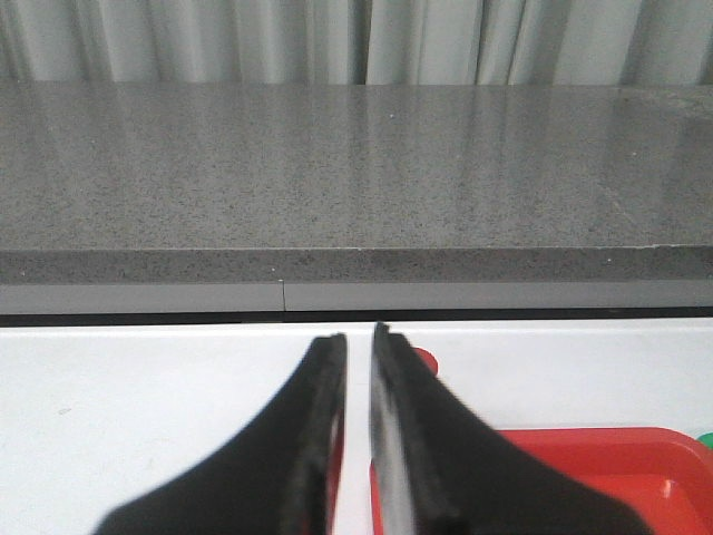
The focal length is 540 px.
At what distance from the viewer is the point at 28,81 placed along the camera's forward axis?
1089mm

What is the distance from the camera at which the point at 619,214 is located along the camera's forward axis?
609mm

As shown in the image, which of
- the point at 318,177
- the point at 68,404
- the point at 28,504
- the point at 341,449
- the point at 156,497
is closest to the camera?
the point at 156,497

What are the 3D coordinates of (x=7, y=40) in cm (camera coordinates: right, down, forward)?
(-67.9, -39.2, 106.6)

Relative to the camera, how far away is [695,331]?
0.588 metres

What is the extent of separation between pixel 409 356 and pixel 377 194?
0.551 metres

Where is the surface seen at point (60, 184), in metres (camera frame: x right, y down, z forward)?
(-0.358, -0.070, 0.666)

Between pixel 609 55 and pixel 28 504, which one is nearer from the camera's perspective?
pixel 28 504

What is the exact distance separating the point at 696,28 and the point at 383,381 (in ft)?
4.184

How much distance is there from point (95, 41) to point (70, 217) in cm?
64.0

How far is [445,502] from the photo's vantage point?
63mm

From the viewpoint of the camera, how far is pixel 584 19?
1.083 metres

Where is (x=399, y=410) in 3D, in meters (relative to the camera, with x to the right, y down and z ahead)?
(0.007, 0.027, 0.087)

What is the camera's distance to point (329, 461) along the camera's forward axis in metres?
0.079

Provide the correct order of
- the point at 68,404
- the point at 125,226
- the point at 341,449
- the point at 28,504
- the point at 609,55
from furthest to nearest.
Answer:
the point at 609,55, the point at 125,226, the point at 68,404, the point at 28,504, the point at 341,449

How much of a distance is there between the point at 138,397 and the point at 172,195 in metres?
0.244

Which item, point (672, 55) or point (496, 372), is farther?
point (672, 55)

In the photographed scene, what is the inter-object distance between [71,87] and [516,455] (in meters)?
1.166

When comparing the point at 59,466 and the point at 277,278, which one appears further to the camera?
the point at 277,278

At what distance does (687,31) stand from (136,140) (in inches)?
41.91

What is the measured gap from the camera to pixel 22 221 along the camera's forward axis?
58.4 cm

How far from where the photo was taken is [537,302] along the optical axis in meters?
0.596

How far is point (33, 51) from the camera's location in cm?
104.6
